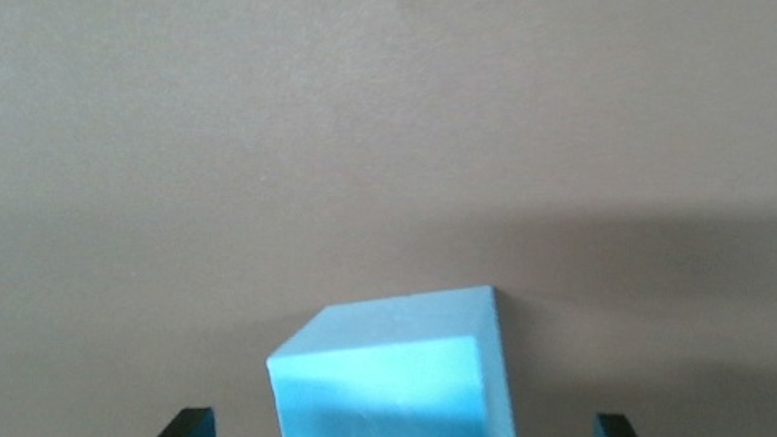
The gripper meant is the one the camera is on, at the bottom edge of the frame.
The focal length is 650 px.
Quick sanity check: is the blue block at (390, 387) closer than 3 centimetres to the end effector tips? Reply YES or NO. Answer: YES
